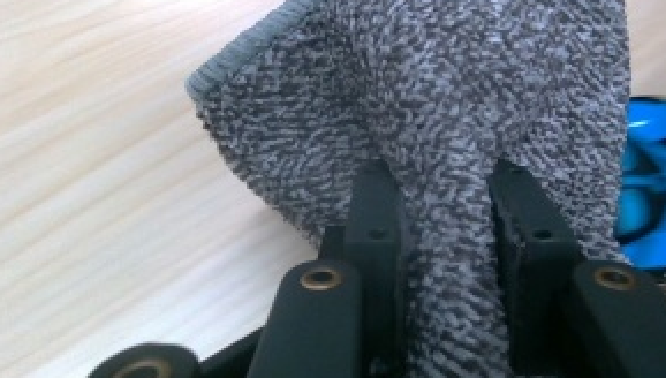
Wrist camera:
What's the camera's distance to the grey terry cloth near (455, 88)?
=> 0.084 m
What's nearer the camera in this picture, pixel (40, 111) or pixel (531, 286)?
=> Pixel (531, 286)
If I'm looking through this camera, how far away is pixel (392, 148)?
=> 0.087 m
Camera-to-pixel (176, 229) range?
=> 0.175 m
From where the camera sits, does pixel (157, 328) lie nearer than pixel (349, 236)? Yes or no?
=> No
